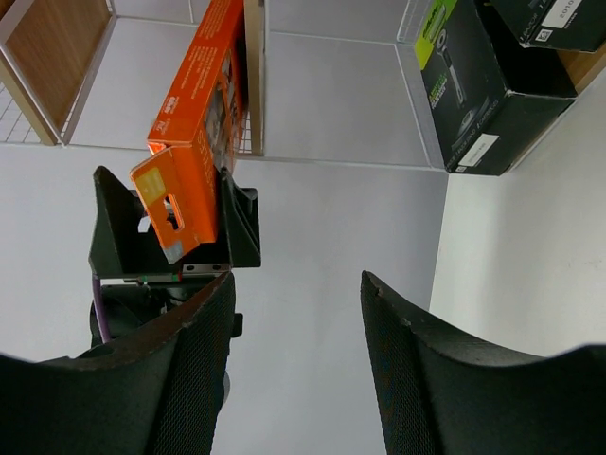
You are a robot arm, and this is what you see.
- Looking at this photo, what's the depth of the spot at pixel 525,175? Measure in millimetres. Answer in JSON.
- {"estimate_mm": 336}
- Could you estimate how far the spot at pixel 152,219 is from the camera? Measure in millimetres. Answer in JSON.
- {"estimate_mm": 202}
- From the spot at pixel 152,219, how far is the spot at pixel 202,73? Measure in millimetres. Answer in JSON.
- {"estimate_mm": 91}
